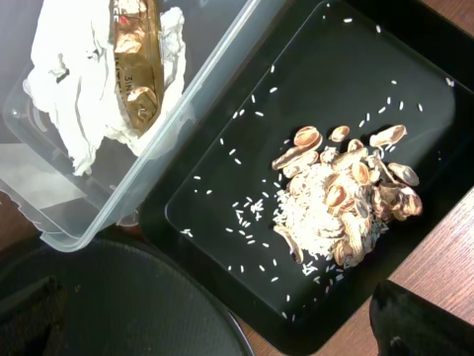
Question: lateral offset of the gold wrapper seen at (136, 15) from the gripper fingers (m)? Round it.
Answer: left: 0.07 m

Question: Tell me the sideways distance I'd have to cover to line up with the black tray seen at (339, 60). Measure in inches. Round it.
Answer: right: 4 in

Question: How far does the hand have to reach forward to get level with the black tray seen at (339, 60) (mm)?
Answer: 216 mm

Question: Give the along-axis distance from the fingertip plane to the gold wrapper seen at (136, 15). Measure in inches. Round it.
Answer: 9 in

